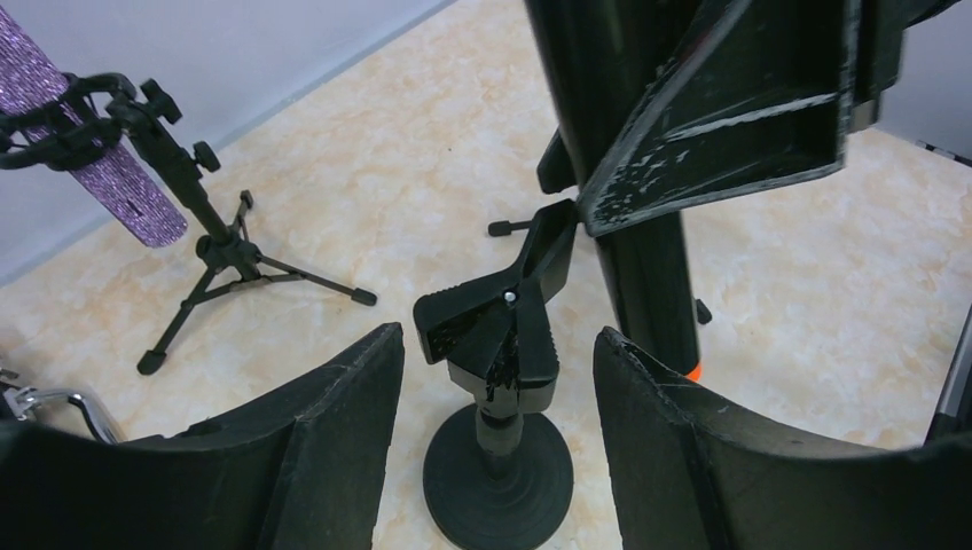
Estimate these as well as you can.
the clip stand @ x=498, y=474 camera range ... 0.34 m
gap fingertips the glittery purple microphone ... 0.35 m
